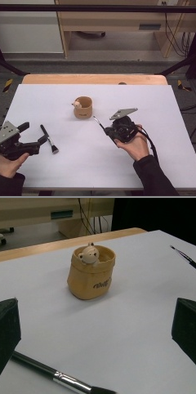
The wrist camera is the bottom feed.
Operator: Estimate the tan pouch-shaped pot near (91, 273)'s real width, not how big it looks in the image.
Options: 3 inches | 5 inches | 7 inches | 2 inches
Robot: 3 inches
